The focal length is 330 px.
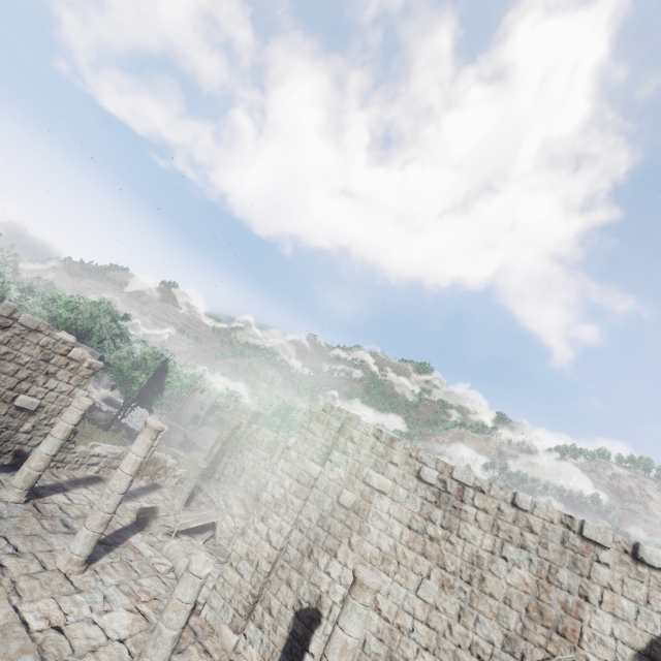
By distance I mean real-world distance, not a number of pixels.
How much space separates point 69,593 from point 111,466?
8.65 m

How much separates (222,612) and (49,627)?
4053mm

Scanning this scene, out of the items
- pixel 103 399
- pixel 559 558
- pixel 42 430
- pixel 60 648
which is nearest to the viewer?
pixel 60 648

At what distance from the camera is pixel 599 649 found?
22.4 ft

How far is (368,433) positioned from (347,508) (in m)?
2.18

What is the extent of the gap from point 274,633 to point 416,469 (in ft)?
18.7

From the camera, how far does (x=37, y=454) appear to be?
10.3 m

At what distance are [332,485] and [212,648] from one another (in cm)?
484

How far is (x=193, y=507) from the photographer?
672 inches

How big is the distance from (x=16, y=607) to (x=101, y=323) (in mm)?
32591

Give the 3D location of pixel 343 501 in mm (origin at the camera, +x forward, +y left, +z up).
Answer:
(9531, -372, -4929)

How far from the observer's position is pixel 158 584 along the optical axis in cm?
973

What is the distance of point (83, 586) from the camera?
26.8 ft

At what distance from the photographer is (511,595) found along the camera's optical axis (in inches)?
301

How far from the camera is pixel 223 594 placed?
9305mm

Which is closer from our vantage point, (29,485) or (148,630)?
(148,630)

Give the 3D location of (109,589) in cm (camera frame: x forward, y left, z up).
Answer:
(852, 569, -667)

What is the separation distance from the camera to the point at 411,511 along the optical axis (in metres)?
9.02

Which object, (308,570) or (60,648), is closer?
(60,648)

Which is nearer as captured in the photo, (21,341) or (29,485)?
(29,485)

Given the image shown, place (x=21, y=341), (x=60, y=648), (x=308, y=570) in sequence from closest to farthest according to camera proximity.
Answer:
(x=60, y=648) → (x=308, y=570) → (x=21, y=341)

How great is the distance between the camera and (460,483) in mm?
9000

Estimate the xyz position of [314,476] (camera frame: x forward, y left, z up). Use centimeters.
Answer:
(982, 48, -434)
